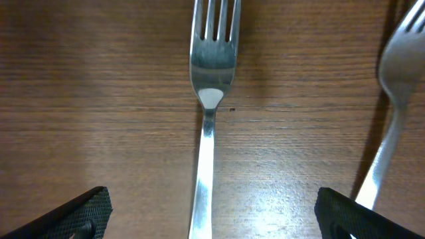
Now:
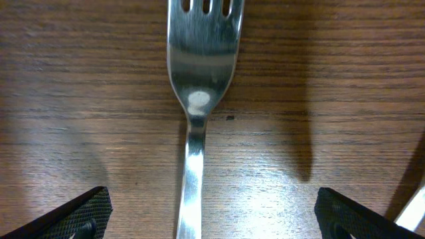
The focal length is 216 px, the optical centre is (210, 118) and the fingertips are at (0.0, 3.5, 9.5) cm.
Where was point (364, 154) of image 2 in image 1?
[332, 136]
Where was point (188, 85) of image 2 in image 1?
[203, 88]
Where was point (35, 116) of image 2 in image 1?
[97, 110]
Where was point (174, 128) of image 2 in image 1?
[193, 118]
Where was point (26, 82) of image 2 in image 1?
[95, 87]
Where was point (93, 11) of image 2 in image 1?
[142, 41]
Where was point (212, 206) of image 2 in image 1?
[221, 178]
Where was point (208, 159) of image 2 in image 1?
[217, 141]
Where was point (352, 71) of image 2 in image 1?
[315, 75]
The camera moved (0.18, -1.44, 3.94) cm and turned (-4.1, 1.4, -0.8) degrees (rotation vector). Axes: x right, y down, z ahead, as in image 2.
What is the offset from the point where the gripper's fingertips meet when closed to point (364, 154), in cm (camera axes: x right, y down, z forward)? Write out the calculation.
In image 1: (332, 136)
Lens distortion: small
Without the rotation = (332, 136) rotated by (4.1, -1.4, 0.8) degrees = (325, 122)
Shift in x = 325 - 364 = -39 px
Pixels from centre = 325 - 210 = 115 px
Depth = (focal length * move right - pixels from centre * move ahead) / shift = (216 * 0.18 - 115 * 3.94) / (-39) = (38.88 - 453.1) / (-39) = -414.22 / (-39) = 10.6 cm
Right of the camera = (x - centre x) * depth / focal length = (364 - 210) * 10.6 / 216 = 7.6 cm
Down from the camera = (y - centre y) * depth / focal length = (154 - 118) * 10.6 / 216 = 1.8 cm
From the fingertips = (right, down, depth) - fingertips = (7.6, 1.8, 10.6) - (0.0, 3.5, 9.5) = (7.6, -1.7, 1.1) cm
Between the fingers? no
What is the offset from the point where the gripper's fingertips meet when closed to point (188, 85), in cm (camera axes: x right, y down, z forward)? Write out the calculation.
In image 1: (203, 88)
Lens distortion: small, but the parallax is too slight for a reliable depth
Depth by eye ~ 8.1 cm
Right of the camera = (x - centre x) * depth / focal length = (188 - 210) * 8.1 / 216 = -0.8 cm
Down from the camera = (y - centre y) * depth / focal length = (85 - 118) * 8.1 / 216 = -1.2 cm
From the fingertips = (right, down, depth) - fingertips = (-0.8, -1.2, 8.1) - (0.0, 3.5, 9.5) = (-0.8, -4.7, -1.4) cm
Between the fingers? no
